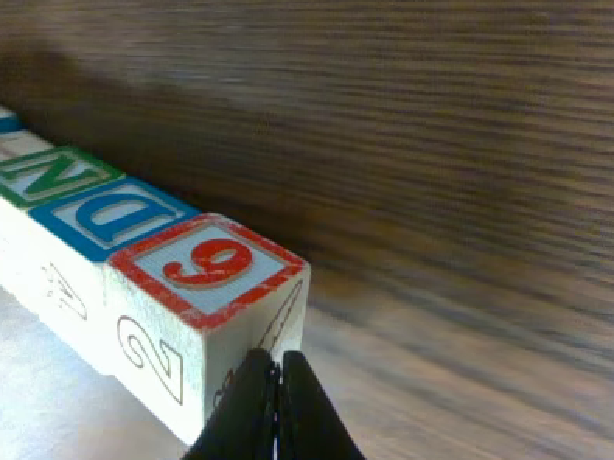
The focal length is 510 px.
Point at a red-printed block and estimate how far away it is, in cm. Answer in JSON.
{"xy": [205, 302], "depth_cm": 9.5}
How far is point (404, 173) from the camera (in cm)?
10.1
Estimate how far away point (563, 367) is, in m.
0.09
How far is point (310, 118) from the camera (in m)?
0.11
